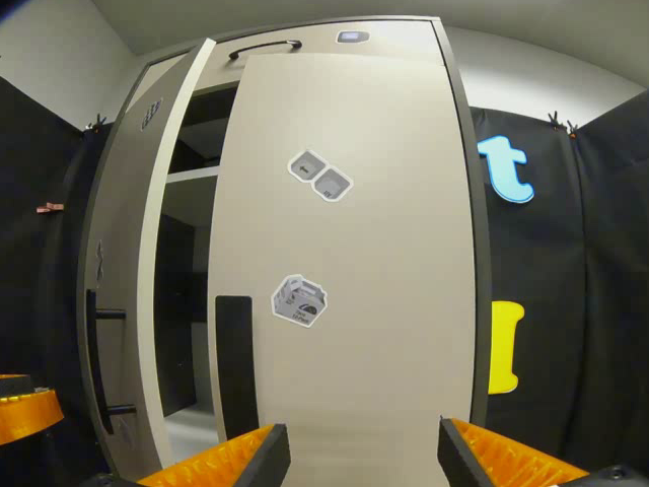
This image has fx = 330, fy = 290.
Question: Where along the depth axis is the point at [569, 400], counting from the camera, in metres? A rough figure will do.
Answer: Close to 0.65 m.

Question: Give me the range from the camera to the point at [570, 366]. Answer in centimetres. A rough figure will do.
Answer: Maybe 68 cm.

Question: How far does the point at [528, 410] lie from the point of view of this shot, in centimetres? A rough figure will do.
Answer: Roughly 67 cm.

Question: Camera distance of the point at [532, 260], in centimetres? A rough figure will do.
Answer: About 79 cm.

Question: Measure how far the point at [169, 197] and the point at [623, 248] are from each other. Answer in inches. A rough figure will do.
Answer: About 44 in, straight-line.

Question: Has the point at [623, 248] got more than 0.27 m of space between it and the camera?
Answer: Yep.

